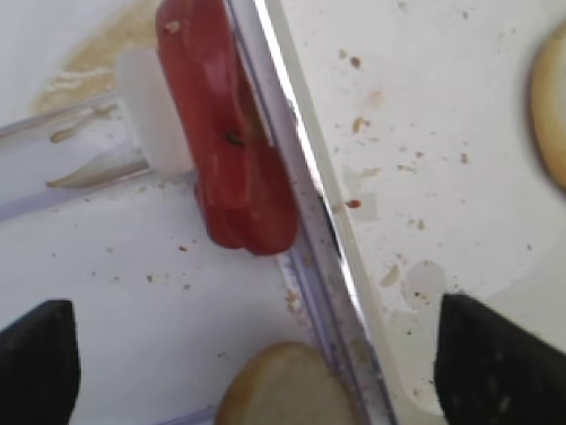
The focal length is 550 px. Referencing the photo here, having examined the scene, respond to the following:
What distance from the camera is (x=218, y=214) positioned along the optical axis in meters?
0.17

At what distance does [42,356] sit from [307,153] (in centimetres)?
12.0

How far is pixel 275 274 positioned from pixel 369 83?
0.279 ft

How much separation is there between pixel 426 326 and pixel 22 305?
6.60 inches

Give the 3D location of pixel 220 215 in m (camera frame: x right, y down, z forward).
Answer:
(-0.019, 0.001, 0.166)

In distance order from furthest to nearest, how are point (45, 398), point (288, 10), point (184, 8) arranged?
point (288, 10), point (184, 8), point (45, 398)

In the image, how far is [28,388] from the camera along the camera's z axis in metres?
0.10

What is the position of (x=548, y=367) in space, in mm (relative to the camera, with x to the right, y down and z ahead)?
(40, 24, 88)

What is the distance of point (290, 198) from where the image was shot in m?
0.20

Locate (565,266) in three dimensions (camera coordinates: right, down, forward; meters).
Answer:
(0.114, 0.022, 0.232)

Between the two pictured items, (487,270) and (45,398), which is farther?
(487,270)

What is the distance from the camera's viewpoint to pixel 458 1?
0.699 feet

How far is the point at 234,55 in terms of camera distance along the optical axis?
16.0cm

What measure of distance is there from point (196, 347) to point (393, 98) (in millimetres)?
129

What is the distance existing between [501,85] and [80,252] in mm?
179

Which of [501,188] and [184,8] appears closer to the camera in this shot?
[184,8]

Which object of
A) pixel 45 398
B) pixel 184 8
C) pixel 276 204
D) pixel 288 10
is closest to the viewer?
pixel 45 398

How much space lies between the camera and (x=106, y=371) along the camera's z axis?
0.23m

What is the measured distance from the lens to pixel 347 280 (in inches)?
8.05

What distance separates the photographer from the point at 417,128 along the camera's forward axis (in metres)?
0.22

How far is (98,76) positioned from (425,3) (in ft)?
0.42

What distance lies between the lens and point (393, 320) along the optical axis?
0.761 feet
